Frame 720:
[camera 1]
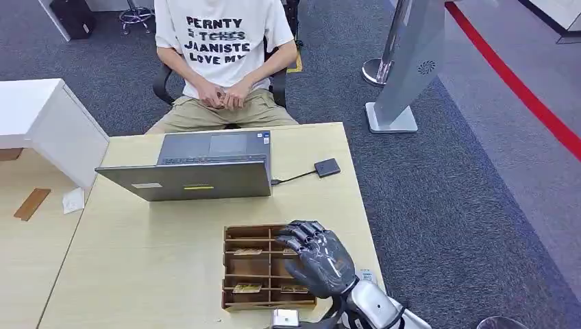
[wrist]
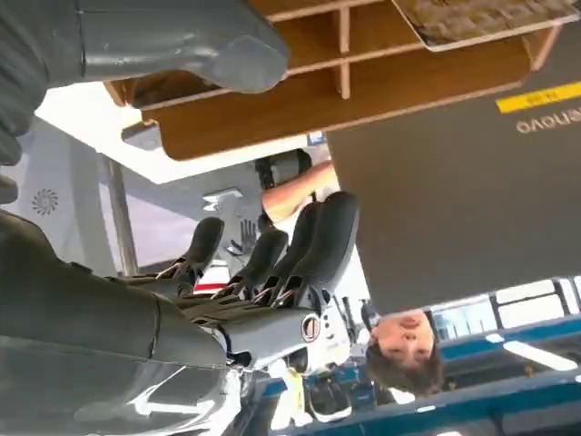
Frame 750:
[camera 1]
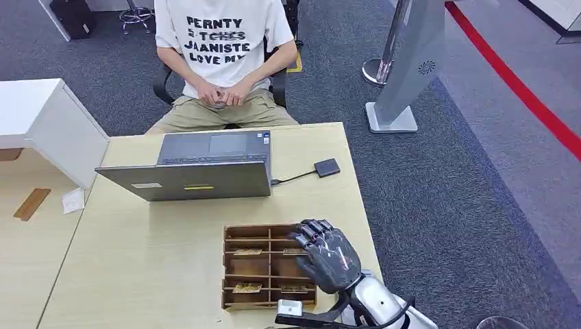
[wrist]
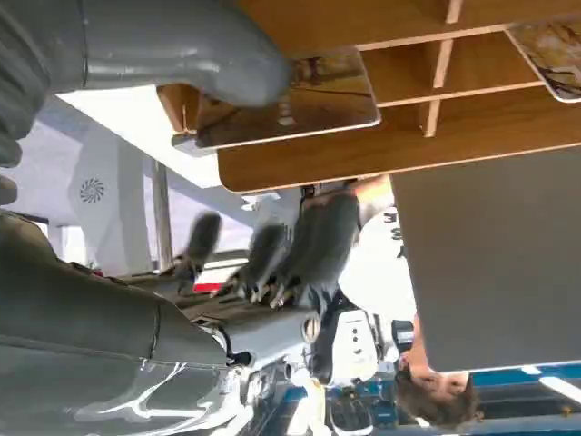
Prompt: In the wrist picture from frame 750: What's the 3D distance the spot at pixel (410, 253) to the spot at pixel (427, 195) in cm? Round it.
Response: Going straight from the spot at pixel (410, 253) to the spot at pixel (427, 195) covers 5 cm.

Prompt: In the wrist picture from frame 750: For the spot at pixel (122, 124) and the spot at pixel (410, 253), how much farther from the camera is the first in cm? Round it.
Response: The difference in camera distance, the spot at pixel (122, 124) minus the spot at pixel (410, 253), is 13 cm.

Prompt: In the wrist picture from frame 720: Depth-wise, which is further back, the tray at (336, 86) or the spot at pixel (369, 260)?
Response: Depth comparison of the tray at (336, 86) and the spot at pixel (369, 260): the farther is the spot at pixel (369, 260).

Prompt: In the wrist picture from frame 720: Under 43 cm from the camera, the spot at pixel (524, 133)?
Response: yes

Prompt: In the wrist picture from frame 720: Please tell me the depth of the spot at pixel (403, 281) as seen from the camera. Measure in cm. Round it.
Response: The camera is separated from the spot at pixel (403, 281) by 29 cm.

